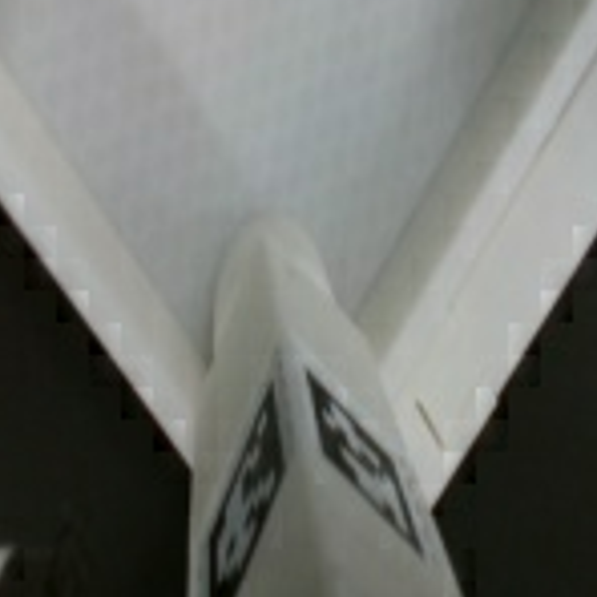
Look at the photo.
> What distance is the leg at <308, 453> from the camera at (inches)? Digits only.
3.6
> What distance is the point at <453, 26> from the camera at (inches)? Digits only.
6.9
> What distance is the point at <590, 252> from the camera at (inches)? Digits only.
7.7
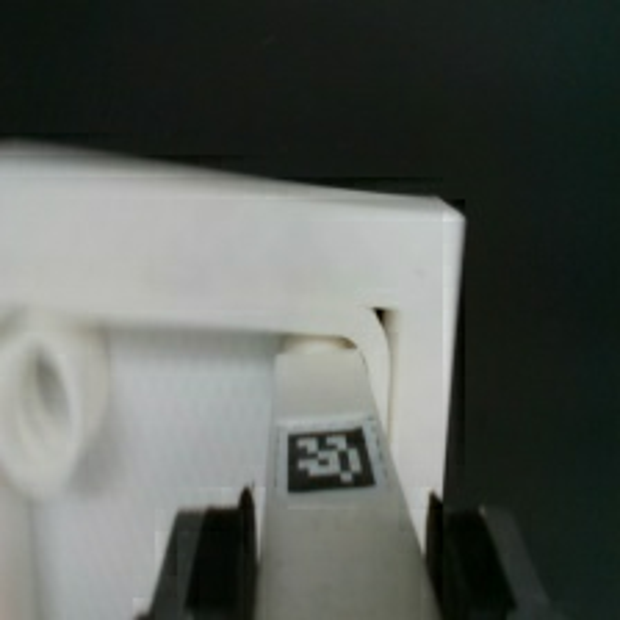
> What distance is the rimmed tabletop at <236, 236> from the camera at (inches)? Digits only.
6.1
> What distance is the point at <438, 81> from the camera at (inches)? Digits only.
6.9
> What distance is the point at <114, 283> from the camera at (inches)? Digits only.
6.1
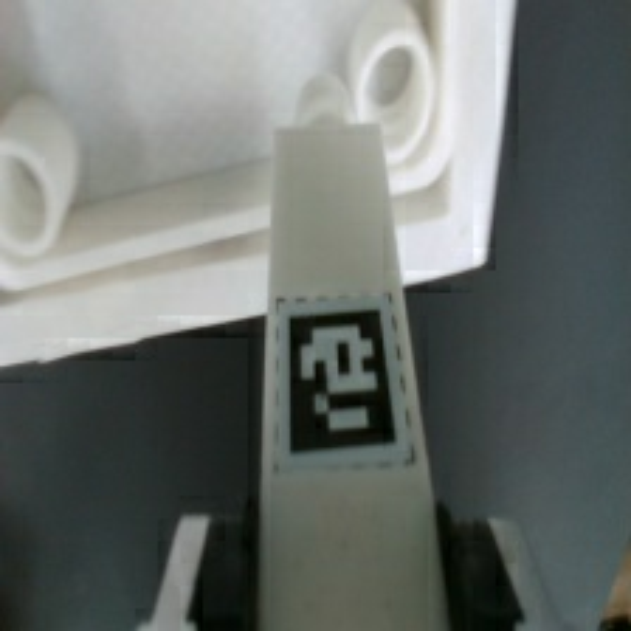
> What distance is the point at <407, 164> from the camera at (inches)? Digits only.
8.1
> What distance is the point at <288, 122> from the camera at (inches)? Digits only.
8.5
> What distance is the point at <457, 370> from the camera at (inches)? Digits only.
11.0
